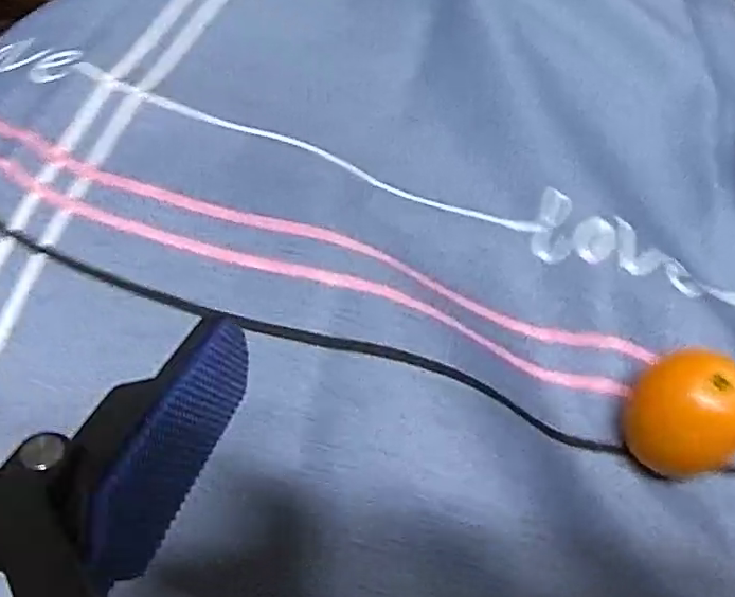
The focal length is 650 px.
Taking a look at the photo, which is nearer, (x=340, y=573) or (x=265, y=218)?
(x=340, y=573)

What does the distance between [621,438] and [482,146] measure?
122 mm

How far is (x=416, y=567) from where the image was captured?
157mm

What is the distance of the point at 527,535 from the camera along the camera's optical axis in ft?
0.525

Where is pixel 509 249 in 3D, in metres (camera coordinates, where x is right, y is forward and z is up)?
(0.048, 0.215, 0.016)

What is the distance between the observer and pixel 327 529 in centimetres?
16.2

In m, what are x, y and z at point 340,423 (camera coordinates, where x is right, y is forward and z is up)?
(-0.008, 0.175, -0.034)

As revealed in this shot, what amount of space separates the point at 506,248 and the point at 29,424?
163 mm

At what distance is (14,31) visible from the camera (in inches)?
9.45

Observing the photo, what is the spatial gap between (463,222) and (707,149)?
118mm

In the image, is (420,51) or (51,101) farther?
(420,51)

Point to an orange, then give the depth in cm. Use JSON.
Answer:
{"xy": [689, 411], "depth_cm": 15.5}

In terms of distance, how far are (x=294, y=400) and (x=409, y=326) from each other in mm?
40

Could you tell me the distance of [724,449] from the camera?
0.510 feet

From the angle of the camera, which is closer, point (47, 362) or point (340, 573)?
point (340, 573)

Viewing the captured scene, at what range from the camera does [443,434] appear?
17.4cm

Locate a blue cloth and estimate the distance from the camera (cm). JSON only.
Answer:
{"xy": [398, 54], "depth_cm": 27.2}

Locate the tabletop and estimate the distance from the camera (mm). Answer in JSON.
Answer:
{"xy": [292, 54], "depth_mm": 261}

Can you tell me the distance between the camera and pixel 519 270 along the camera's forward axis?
0.211 m

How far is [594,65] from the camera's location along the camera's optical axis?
27.0cm
